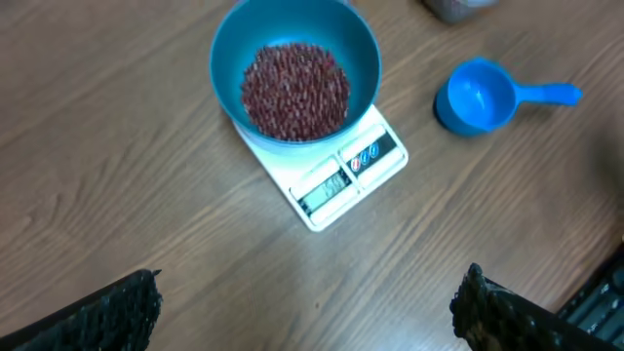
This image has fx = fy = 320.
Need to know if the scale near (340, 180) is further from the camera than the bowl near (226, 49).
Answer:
yes
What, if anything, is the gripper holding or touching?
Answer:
The gripper does not appear to be holding or touching anything.
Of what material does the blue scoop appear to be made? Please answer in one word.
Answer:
Plastic
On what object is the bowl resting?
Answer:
The bowl is resting on a white digital scale.
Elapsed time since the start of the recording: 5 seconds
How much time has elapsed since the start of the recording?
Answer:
5 seconds have elapsed since the start of the recording.
